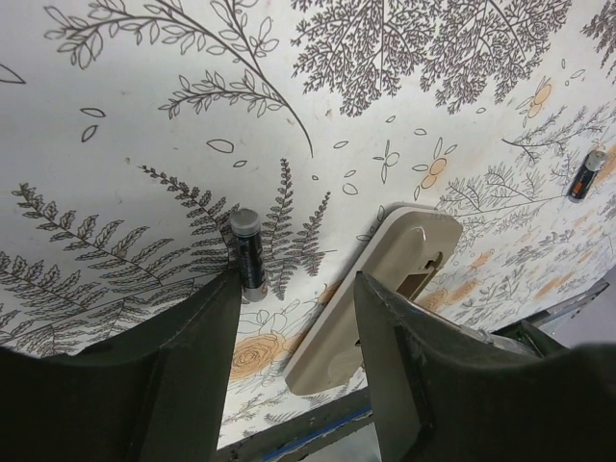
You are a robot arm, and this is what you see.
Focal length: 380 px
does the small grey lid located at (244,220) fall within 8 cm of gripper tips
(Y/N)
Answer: Y
